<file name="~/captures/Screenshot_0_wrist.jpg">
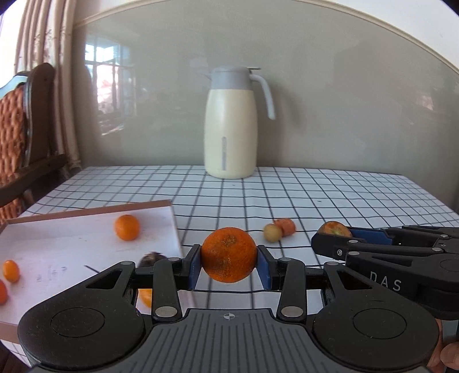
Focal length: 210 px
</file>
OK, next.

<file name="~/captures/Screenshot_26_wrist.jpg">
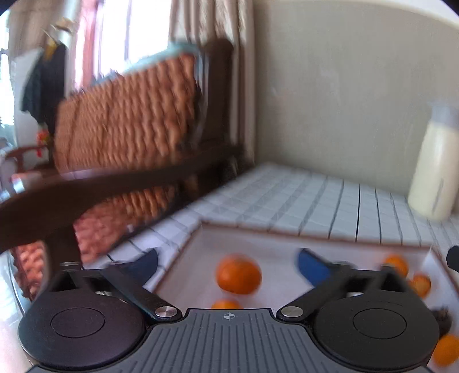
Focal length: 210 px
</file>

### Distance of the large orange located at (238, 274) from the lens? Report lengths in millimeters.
The estimated depth of the large orange located at (238, 274) from the camera is 195 mm.

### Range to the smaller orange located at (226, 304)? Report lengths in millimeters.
By my estimate, the smaller orange located at (226, 304) is 171 mm from the camera.

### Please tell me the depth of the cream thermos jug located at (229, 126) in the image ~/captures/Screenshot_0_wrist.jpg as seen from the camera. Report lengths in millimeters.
The distance between the lens and the cream thermos jug located at (229, 126) in the image ~/captures/Screenshot_0_wrist.jpg is 472 mm.

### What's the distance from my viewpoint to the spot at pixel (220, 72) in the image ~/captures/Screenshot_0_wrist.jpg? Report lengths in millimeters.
The camera sees the spot at pixel (220, 72) in the image ~/captures/Screenshot_0_wrist.jpg at a depth of 433 mm.

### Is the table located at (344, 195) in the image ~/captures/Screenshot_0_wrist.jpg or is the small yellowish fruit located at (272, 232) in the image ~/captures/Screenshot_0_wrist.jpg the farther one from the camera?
Between the small yellowish fruit located at (272, 232) in the image ~/captures/Screenshot_0_wrist.jpg and the table located at (344, 195) in the image ~/captures/Screenshot_0_wrist.jpg, the one that lies farther from the camera is the table.

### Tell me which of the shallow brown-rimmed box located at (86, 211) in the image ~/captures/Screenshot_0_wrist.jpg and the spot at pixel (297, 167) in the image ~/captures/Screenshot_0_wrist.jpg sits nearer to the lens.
The nearer to the camera, of the shallow brown-rimmed box located at (86, 211) in the image ~/captures/Screenshot_0_wrist.jpg and the spot at pixel (297, 167) in the image ~/captures/Screenshot_0_wrist.jpg, is the shallow brown-rimmed box located at (86, 211) in the image ~/captures/Screenshot_0_wrist.jpg.

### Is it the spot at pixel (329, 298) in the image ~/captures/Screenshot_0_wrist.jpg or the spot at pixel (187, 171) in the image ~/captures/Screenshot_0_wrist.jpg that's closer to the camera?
Of the spot at pixel (329, 298) in the image ~/captures/Screenshot_0_wrist.jpg and the spot at pixel (187, 171) in the image ~/captures/Screenshot_0_wrist.jpg, nearest the camera position is the spot at pixel (329, 298) in the image ~/captures/Screenshot_0_wrist.jpg.

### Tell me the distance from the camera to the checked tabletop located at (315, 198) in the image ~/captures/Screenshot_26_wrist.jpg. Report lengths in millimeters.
The z-distance from the camera to the checked tabletop located at (315, 198) in the image ~/captures/Screenshot_26_wrist.jpg is 439 mm.

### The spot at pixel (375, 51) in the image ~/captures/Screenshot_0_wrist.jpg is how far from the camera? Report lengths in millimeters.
The camera sees the spot at pixel (375, 51) in the image ~/captures/Screenshot_0_wrist.jpg at a depth of 466 mm.

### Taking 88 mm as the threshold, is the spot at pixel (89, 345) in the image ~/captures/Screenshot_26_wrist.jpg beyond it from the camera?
No

